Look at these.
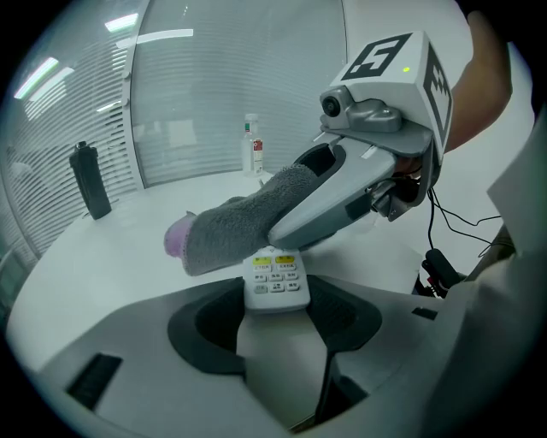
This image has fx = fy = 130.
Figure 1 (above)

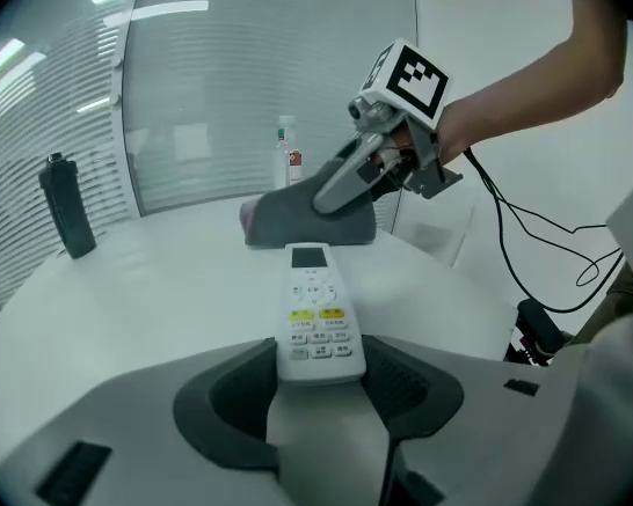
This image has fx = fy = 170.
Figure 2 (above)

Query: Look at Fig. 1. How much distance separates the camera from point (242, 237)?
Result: ~113 mm
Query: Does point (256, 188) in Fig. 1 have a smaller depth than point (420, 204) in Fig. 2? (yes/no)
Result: yes
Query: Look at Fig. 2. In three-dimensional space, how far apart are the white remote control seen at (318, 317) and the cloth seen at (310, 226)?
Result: ~128 mm
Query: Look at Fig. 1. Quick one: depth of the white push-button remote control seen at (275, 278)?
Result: ~70 mm
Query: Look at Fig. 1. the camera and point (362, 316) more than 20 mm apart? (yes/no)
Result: yes
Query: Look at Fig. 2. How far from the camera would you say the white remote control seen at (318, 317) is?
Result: ~97 mm
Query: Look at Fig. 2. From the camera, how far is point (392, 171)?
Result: ~183 mm
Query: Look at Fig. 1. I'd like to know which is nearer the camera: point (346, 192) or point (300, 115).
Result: point (346, 192)
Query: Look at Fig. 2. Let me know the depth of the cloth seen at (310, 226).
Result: ~205 mm
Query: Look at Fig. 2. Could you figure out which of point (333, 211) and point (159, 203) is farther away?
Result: point (159, 203)
